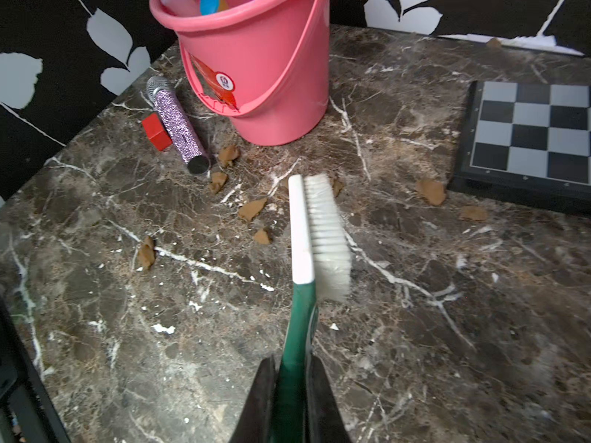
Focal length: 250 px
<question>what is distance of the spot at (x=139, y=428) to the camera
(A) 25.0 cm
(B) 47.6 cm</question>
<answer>(A)</answer>
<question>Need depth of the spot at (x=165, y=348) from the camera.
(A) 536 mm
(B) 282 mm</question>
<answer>(B)</answer>
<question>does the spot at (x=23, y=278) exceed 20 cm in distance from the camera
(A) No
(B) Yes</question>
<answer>(B)</answer>
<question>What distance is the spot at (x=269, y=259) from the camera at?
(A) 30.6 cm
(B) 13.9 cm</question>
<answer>(A)</answer>
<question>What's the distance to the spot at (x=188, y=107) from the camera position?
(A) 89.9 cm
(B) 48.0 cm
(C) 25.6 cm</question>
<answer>(B)</answer>
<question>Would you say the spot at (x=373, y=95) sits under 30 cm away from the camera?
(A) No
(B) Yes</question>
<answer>(A)</answer>
